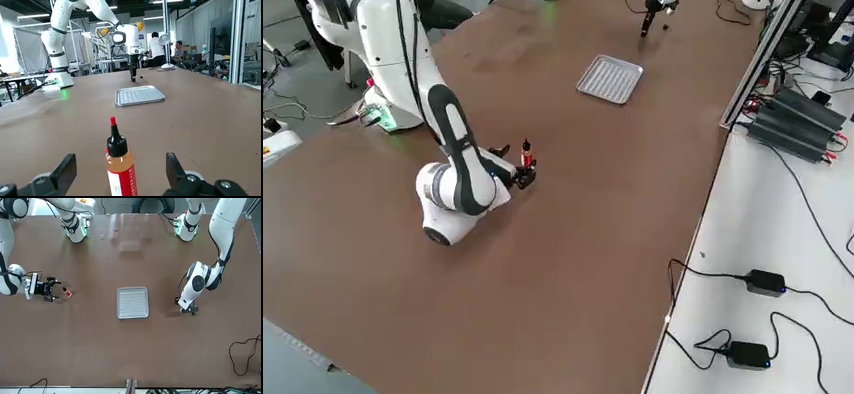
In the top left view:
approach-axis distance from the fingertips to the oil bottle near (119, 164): 0.016 m
